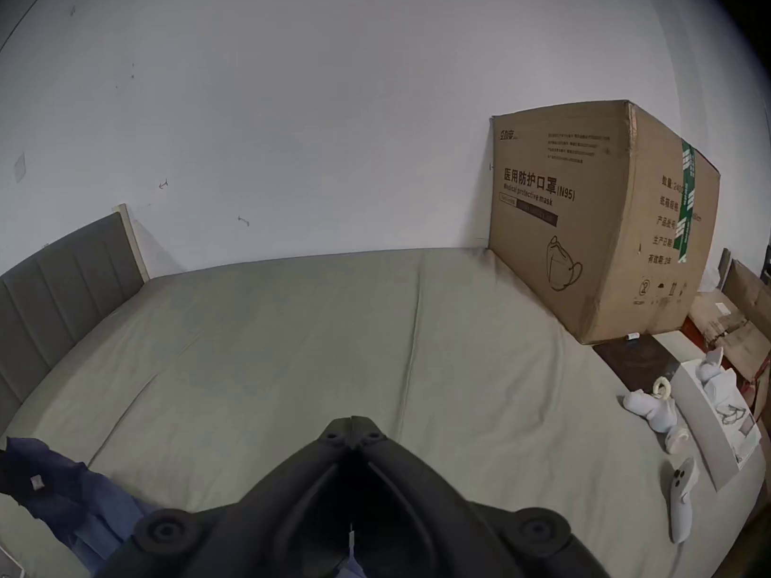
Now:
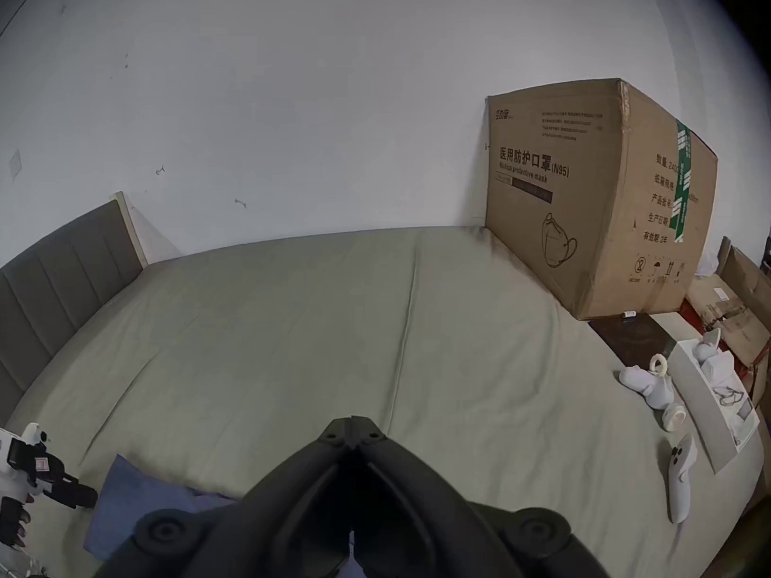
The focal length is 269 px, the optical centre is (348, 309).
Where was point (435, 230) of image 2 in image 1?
[439, 252]
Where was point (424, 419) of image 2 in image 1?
[429, 451]
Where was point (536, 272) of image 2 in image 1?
[540, 295]
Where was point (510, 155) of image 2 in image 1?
[514, 176]
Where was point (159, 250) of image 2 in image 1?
[161, 265]
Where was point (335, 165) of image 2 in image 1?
[339, 185]
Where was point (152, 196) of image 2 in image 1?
[155, 210]
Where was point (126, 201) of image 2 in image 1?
[129, 213]
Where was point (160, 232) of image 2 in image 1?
[162, 247]
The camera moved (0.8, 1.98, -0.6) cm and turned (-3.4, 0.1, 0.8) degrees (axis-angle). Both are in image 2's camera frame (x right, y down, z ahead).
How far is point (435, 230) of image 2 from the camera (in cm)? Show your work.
In image 1: (439, 252)
Lens distortion: small
Corrected for the turn = (439, 252) rotated by (3.4, -0.1, -0.8) degrees = (439, 234)
Shift in x = 439 - 435 = 4 px, too small to triangulate
Depth ≈ 89.1 cm
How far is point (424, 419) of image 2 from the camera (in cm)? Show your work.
In image 1: (429, 451)
Lens distortion: too large to triangulate
Depth ≈ 32.3 cm
